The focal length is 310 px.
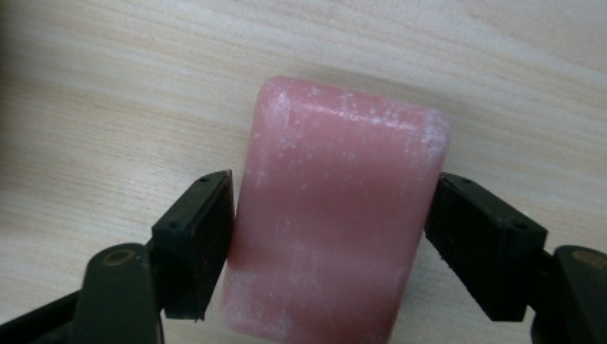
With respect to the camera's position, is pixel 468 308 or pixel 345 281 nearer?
pixel 345 281

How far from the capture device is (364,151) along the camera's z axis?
7.1 cm

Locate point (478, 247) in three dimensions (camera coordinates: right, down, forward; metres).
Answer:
(0.040, 0.017, 0.071)

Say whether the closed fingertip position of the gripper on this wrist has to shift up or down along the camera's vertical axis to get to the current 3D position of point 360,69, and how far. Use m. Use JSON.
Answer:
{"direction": "up", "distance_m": 0.041}

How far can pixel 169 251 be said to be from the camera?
0.064 metres

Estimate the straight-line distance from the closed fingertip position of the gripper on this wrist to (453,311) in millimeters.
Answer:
66

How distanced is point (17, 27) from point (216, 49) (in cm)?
7.3

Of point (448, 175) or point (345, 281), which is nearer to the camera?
point (345, 281)

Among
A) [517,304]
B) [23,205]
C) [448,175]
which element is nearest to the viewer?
[517,304]

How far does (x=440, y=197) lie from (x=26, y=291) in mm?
163

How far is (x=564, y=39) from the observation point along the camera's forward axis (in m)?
0.099

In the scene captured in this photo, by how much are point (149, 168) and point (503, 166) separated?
126 mm

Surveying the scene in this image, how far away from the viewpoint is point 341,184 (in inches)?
2.87

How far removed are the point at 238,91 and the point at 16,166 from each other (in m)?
0.092

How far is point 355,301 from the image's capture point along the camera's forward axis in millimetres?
77

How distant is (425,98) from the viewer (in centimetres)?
10.5

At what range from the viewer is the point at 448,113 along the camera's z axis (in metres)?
0.105

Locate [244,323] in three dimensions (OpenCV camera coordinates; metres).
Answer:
(-0.015, 0.039, 0.081)

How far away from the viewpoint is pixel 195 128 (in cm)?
11.2

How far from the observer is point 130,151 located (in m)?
0.115

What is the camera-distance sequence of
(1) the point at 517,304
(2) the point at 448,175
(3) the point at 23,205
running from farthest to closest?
(3) the point at 23,205, (2) the point at 448,175, (1) the point at 517,304

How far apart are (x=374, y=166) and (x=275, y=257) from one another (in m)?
0.033

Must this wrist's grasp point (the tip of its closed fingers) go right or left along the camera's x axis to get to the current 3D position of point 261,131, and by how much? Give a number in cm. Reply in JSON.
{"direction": "left", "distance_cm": 1.9}

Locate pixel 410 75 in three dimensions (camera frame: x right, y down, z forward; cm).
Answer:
(3.6, -3.2, 10.4)

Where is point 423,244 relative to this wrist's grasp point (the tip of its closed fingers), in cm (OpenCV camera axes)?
(3.5, 2.0, 0.0)

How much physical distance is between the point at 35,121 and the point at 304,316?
0.121 meters

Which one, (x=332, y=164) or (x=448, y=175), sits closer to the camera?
(x=332, y=164)
